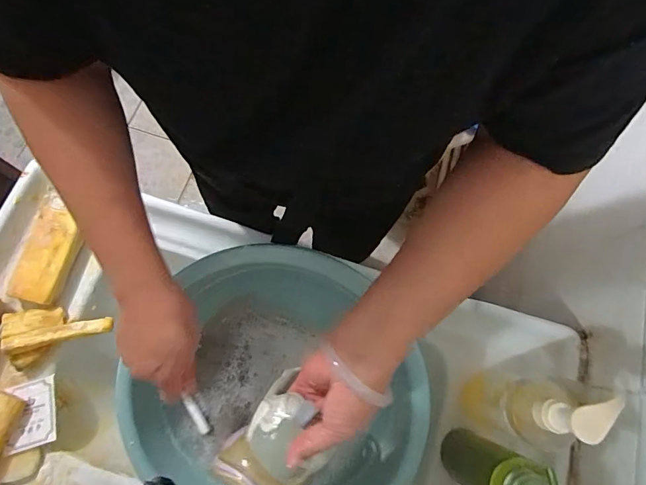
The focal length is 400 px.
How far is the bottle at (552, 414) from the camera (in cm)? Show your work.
Edges: (458, 396), (612, 429)
Physical size ≈ 17.1 cm
Size in pixels = √((612 - 458)² + (429 - 396)²) = 157 px
Distance from the camera = focal length × physical size / size in pixels = 400 × 17.1 / 157 = 43.6 cm
